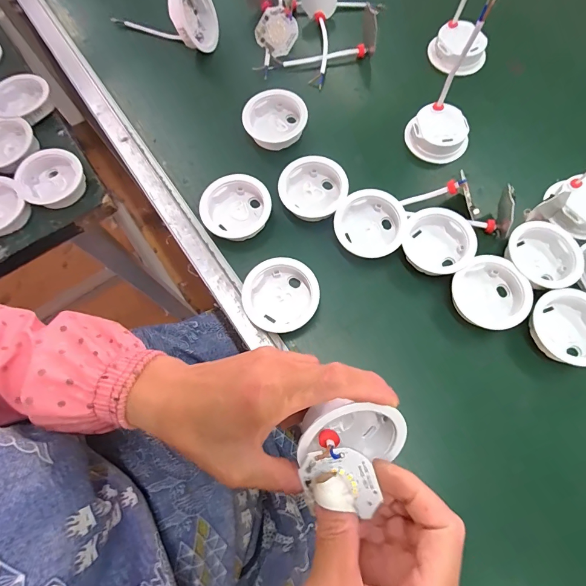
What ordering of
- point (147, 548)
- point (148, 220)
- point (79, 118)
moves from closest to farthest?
point (147, 548)
point (79, 118)
point (148, 220)

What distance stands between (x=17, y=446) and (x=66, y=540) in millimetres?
62

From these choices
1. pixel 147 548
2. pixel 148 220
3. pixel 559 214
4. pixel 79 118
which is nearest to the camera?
pixel 147 548

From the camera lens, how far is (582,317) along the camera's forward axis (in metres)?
0.33

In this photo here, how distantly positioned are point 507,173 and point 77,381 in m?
0.59

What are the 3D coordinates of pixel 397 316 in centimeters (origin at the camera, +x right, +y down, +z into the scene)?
(10.6, 2.4, 35.1)

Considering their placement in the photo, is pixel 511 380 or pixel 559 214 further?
pixel 559 214

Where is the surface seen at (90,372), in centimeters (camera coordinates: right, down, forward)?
(-13.4, 5.3, 24.0)

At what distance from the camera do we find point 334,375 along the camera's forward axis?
19.8 cm

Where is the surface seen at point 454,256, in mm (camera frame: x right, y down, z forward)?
(171, -38, 361)

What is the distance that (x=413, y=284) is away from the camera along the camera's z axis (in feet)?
1.18

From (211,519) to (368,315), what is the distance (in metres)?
0.26

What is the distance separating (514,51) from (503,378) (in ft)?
1.42

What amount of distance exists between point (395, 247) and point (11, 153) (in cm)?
48.0

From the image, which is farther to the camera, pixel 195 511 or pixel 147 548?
pixel 195 511

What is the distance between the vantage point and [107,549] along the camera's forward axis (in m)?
0.24

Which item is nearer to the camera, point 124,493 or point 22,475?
point 22,475

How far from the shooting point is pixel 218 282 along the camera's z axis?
1.168 feet

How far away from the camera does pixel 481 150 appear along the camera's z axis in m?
0.50

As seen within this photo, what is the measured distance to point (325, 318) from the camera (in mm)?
359

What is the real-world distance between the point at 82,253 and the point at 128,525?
1.07 metres

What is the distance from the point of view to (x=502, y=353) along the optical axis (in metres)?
0.33

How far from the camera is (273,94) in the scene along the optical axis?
0.41 m
